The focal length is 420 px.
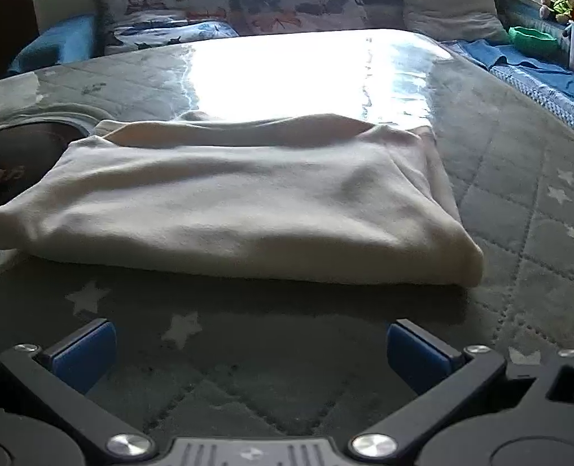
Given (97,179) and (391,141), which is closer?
(97,179)

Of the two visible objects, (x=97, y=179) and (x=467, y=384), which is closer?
(x=467, y=384)

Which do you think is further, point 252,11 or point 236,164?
point 252,11

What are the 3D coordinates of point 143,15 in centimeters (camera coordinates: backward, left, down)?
(-166.0, 64.1, -99.6)

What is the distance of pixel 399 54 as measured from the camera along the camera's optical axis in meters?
0.541

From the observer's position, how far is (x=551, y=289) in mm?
212

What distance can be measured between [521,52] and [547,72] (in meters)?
0.295

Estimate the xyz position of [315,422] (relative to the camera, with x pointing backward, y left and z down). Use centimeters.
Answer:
(-16.1, -1.3, 7.8)

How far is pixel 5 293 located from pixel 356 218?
20.7 cm

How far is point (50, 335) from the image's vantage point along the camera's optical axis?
188 mm

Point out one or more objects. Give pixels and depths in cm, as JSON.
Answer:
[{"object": "folded cream garment", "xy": [252, 203], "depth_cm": 23.3}]

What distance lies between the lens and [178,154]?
0.273m

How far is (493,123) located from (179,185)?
31.1 centimetres

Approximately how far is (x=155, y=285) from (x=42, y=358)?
132mm

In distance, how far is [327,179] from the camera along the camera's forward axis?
0.248 metres

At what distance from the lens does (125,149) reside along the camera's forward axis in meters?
0.288

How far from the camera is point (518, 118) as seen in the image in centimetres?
39.1

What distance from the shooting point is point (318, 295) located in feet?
0.697
